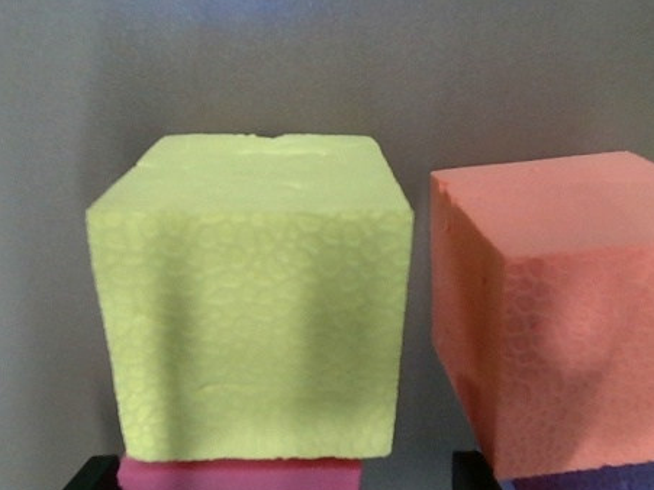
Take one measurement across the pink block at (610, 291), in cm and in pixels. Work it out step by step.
True span ≈ 8.1 cm
Edges: (597, 156), (628, 463)
Span in the image = sqrt((628 - 597)^2 + (463 - 156)^2) = 309 px
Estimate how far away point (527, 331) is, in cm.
11.3
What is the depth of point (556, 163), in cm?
16.0
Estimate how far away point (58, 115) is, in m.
0.152
